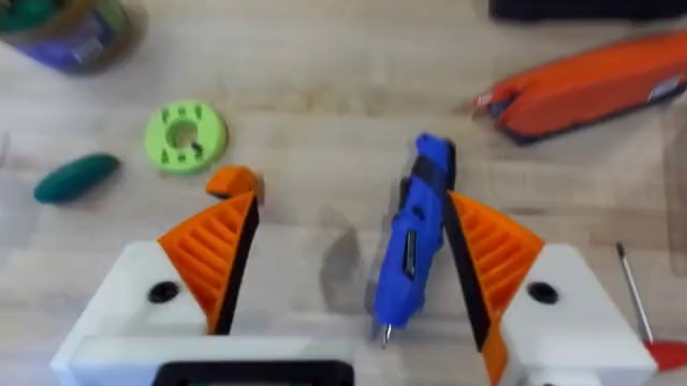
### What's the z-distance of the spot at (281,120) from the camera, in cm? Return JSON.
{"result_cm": 46.3}

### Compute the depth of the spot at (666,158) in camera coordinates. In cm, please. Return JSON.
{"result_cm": 43.0}

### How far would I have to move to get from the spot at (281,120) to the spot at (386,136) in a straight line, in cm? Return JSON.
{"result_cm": 12.5}

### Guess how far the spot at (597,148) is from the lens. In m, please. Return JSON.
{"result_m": 0.437}

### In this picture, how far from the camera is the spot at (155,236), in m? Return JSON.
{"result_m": 0.439}

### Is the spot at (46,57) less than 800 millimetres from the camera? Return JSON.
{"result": true}

